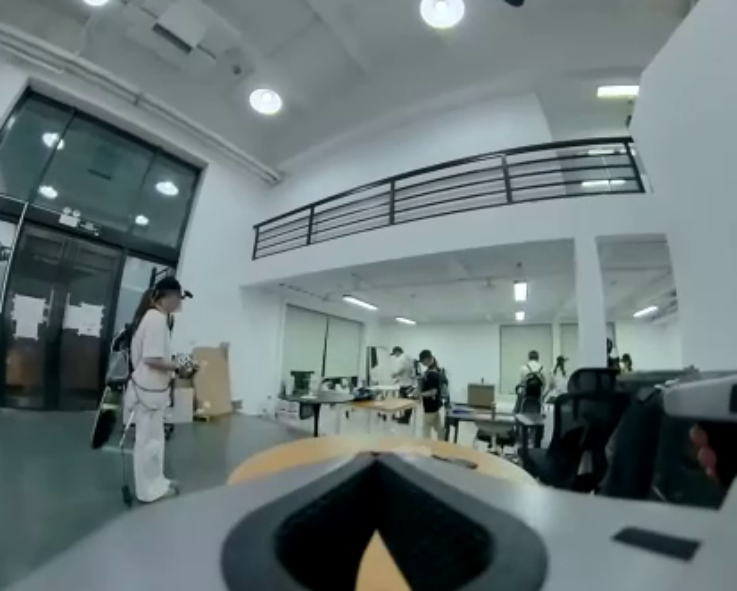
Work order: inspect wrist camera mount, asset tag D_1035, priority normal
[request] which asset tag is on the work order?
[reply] D_1035
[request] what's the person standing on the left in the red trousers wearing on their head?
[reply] a dark cap, but the trousers are white, not red
[request] I'd like to know the distance between the tabletop at pixel (329, 450) and pixel (495, 163).
[reply] Looks like 3.47 m.
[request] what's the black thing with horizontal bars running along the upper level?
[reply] a railing
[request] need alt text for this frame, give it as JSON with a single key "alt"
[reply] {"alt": "Wide-angle view of a white, high-ceilinged workspace with a railed upper level, a person in light clothes standing at left, and more people near tables in the back"}
[request] What is the depth value of the tabletop at pixel (329, 450)?
[reply] It's about 0.98 m away.
[request] Camera distance of pixel (455, 213)?
[reply] Approximately 2.91 m.
